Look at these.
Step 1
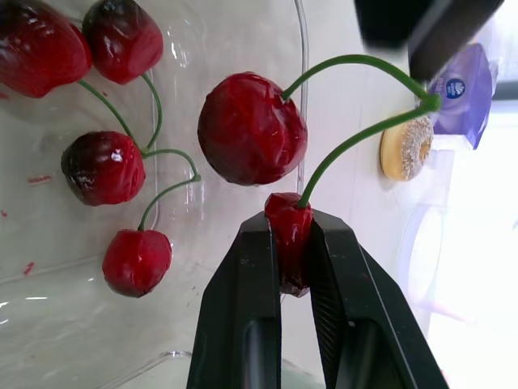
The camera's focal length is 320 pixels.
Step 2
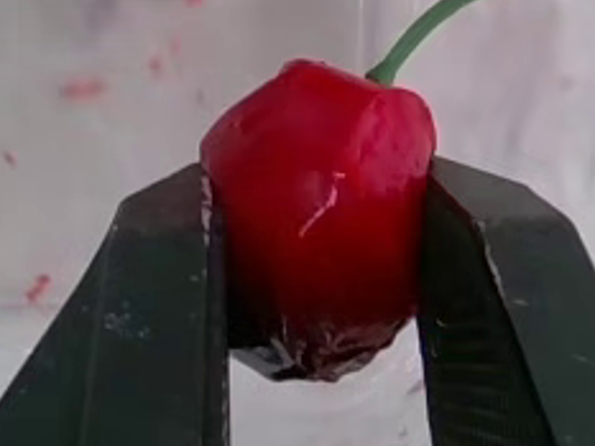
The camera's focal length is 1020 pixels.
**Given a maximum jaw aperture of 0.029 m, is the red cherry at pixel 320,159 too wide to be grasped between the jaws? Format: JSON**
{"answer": false}

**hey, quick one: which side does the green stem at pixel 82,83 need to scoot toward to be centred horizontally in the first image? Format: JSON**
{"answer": "right"}

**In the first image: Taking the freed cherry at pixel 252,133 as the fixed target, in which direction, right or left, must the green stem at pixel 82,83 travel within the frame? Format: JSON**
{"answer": "right"}

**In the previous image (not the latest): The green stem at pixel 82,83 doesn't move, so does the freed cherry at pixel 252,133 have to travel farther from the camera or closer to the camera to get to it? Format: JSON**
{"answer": "farther"}

